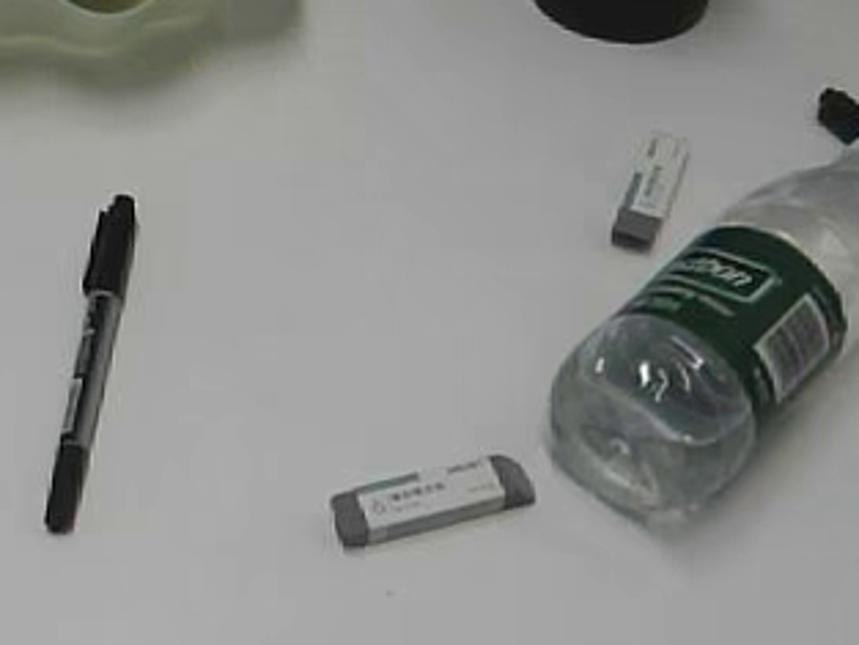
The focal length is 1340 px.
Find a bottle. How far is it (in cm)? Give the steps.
Position in the image: (665, 396)
Opposite edges: (687, 251), (807, 382)
Size in the image = √((807 - 687)² + (382 - 251)²) = 178 px
Real size ≈ 5.2 cm
Distance = focal length × real size / size in the image = 1340 × 5.2 / 178 = 39.1 cm
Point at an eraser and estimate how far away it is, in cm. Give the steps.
Position in the image: (426, 500)
Opposite edges: (335, 524), (526, 474)
Size in the image = √((526 - 335)² + (524 - 474)²) = 197 px
Real size ≈ 6.3 cm
Distance = focal length × real size / size in the image = 1340 × 6.3 / 197 = 42.9 cm
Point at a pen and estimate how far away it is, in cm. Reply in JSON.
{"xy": [116, 231], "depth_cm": 47.5}
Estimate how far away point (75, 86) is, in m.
0.541
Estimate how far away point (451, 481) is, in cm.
42.0
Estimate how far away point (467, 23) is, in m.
0.583
